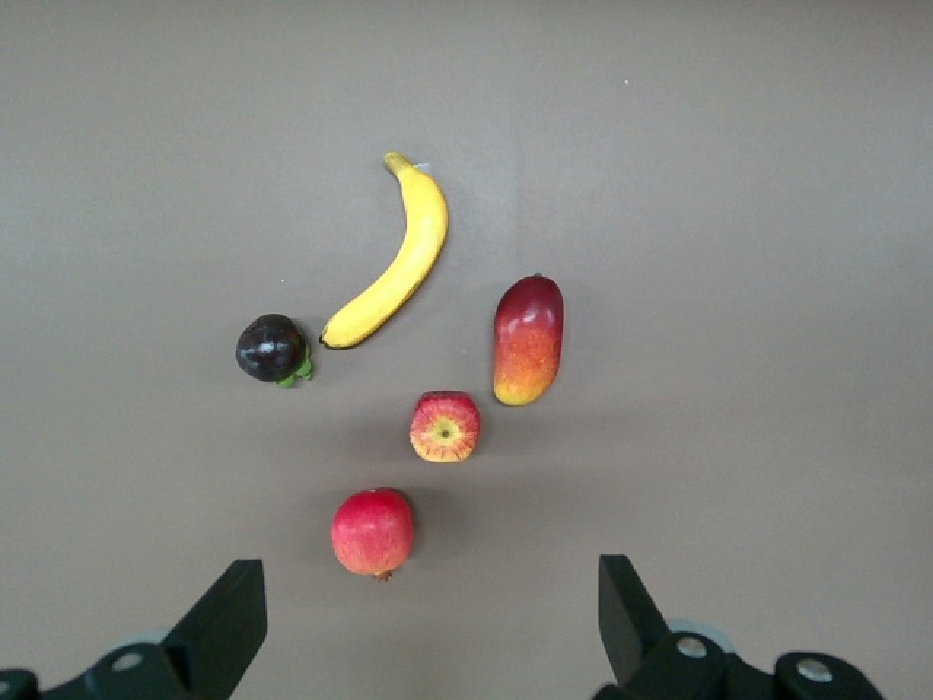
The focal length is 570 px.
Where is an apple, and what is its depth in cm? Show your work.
Pixel: (445, 426)
Edges: (443, 393), (443, 463)
Apparent span = 463 - 393 = 70 px
Physical span ≈ 6.2 cm
Depth = focal length * physical span / apparent span = 570 * 6.2 / 70 = 50.5 cm
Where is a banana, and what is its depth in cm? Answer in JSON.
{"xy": [419, 253], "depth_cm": 51.1}
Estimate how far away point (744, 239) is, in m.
0.545
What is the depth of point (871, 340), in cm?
55.8
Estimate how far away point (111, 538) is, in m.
0.571
